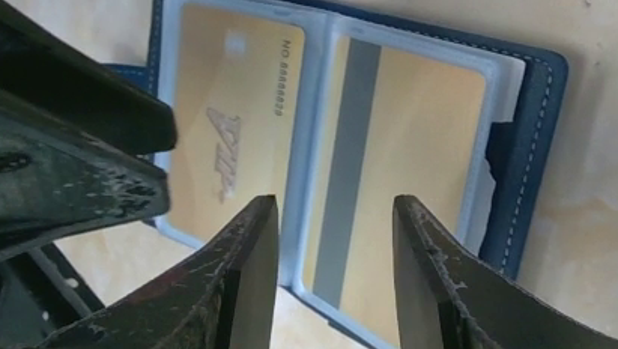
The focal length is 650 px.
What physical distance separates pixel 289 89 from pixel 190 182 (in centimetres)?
6.0

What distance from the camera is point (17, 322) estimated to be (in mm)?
353

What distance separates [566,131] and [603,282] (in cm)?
4.2

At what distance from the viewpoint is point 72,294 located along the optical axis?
1.079 ft

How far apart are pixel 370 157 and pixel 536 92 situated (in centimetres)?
5.1

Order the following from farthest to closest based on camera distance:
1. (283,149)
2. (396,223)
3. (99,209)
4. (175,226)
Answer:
(175,226), (283,149), (99,209), (396,223)

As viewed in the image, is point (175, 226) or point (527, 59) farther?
point (175, 226)

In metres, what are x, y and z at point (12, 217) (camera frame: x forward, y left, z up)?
(0.162, 0.071, -0.010)

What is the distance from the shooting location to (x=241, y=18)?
0.214m

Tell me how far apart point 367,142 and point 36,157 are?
3.50 inches

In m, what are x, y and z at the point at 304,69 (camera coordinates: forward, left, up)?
(0.201, 0.001, 0.033)

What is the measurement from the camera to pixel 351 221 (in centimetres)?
20.1

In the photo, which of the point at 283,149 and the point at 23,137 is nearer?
the point at 23,137

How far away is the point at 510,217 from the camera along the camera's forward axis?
17.8 cm

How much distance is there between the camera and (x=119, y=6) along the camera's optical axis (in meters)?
0.265

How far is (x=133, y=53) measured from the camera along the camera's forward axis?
10.47 inches

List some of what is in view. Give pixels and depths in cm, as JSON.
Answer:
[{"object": "striped card", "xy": [408, 145], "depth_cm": 18.4}, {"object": "logo card", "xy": [232, 122], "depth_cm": 22.4}]

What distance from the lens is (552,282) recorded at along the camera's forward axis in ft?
0.602
